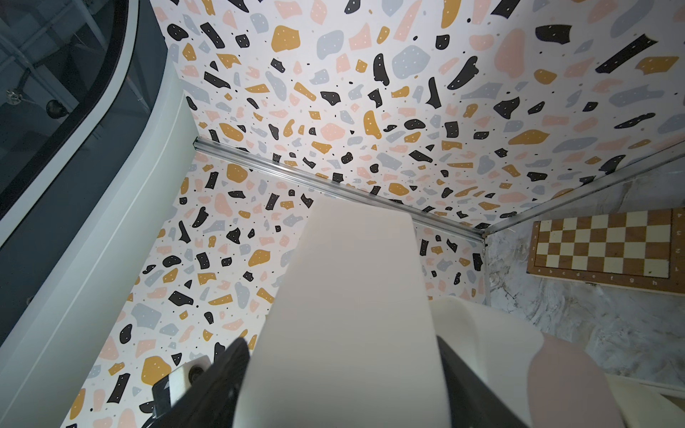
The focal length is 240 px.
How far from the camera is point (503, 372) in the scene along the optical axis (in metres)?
0.110

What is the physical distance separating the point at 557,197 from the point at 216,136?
3.007ft

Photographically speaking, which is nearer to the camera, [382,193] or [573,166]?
[573,166]

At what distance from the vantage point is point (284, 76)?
487 millimetres

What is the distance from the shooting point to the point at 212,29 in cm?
44.1

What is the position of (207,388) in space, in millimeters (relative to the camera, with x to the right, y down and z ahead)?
(-37, 47, 68)

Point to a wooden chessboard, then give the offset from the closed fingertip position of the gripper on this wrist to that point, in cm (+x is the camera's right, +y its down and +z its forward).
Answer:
[603, 251], offset (47.9, 1.5, 33.5)

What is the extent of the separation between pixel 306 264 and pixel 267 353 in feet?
0.114

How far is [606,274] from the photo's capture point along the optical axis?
0.419m

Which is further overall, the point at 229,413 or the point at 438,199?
the point at 438,199

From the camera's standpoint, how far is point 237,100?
568 mm

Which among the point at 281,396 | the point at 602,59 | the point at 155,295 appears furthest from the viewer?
the point at 155,295

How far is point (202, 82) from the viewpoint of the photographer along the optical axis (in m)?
0.545

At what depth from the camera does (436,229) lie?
2.650 ft

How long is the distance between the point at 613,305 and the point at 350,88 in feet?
1.970

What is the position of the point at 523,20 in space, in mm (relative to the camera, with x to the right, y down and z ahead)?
(256, -246, 329)

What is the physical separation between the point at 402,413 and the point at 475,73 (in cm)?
47.8

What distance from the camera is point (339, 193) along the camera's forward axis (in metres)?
0.763
